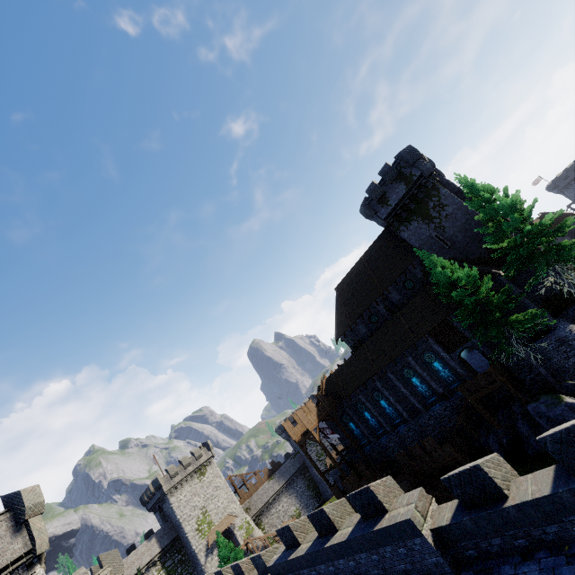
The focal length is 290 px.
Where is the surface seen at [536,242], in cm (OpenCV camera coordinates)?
(1629, -296, 1878)

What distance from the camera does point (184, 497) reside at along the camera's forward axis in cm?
4944

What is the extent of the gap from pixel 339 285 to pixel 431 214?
15160mm

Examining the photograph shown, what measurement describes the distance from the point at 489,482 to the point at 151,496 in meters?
61.0

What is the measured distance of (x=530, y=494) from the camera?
7098 mm

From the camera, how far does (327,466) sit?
60219 mm

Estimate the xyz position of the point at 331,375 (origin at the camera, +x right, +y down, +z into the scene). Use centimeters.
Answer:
(591, 1176, 3822)

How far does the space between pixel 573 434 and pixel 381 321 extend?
28.2 m

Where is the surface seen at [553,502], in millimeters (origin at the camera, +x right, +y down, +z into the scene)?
(6189, 4999, 6680)

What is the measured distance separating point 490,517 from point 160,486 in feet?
183

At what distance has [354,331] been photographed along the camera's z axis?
36.7 meters

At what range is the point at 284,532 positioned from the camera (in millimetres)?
13836

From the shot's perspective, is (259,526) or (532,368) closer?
(532,368)

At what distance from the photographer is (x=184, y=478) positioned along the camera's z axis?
51031 millimetres

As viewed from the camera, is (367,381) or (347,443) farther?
(347,443)

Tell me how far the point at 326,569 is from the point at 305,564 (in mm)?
1210

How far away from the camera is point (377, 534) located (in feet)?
31.5

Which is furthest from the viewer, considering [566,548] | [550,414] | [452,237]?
[452,237]

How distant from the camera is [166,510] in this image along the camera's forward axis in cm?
4909

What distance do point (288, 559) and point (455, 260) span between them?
88.7ft

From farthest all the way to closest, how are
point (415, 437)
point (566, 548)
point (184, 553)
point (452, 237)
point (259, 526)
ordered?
point (259, 526), point (184, 553), point (415, 437), point (452, 237), point (566, 548)

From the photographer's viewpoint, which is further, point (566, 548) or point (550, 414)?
point (550, 414)

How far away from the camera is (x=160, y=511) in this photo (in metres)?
51.5
